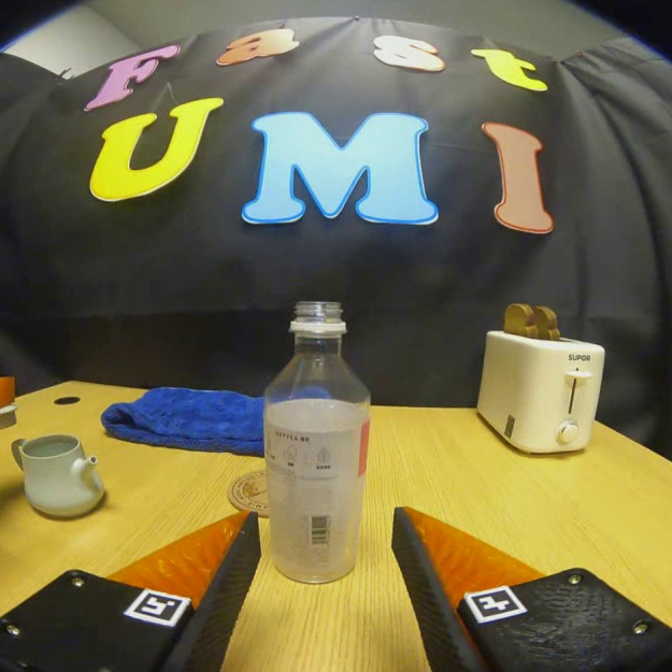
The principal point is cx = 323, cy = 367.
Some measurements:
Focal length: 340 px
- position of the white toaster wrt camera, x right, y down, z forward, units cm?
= (25.8, 0.8, 35.2)
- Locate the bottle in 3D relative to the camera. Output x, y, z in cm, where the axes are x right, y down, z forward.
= (-0.6, 1.4, 15.9)
